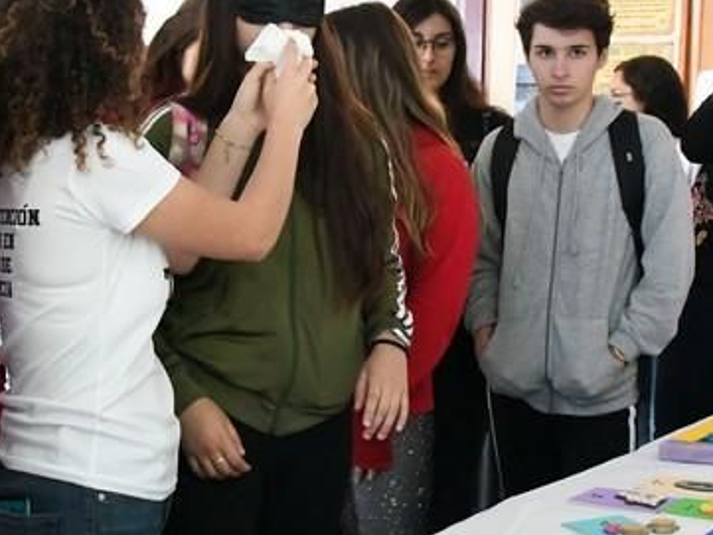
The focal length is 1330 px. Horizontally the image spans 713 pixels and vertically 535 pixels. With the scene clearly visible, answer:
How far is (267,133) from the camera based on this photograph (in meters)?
1.63

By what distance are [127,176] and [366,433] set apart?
616mm

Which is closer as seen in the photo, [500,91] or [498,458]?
[498,458]

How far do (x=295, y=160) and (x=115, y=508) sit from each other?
471 millimetres

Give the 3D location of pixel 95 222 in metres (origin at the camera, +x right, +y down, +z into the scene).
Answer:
(-0.28, -0.05, 1.43)

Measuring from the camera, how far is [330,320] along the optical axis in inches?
69.5

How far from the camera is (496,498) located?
2.77 meters

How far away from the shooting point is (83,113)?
1.43m

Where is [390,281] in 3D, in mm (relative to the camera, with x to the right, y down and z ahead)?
(48, 20, 1899)

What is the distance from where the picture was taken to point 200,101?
180 cm

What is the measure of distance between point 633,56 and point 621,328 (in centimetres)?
183

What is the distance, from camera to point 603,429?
243 cm

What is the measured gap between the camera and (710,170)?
2.94 metres

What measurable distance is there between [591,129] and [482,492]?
76 cm

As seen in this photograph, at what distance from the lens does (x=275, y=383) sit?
171 centimetres

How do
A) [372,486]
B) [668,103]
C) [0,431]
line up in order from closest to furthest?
[0,431]
[372,486]
[668,103]

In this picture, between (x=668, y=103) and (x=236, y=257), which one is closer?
(x=236, y=257)

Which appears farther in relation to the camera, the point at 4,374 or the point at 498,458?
the point at 498,458

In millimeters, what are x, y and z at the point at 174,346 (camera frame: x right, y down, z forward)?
(-238, 103, 1728)

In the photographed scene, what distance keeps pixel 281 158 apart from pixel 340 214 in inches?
7.9

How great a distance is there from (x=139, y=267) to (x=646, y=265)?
1.22 m

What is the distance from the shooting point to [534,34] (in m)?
2.55

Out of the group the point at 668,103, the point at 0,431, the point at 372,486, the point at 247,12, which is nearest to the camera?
the point at 0,431
